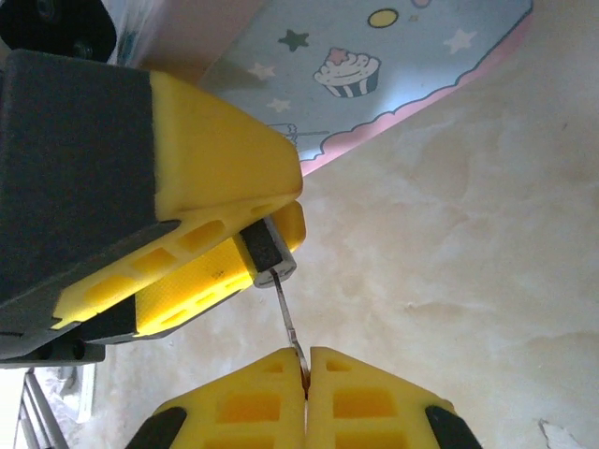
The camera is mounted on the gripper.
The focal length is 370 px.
- Depth reading at the surface at (174, 158)? I need it in mm.
- ~67mm.
- Is the surface at (434, 343) nearer to the camera than the surface at (257, 267), or the other way round?
- The surface at (257, 267).
- Looking at this photo, what's the depth of the surface at (127, 184)? I need it in mm.
- ~63mm.
- How far off is the surface at (416, 352) from whoever took this picture? I need it in mm.
- ~130mm.
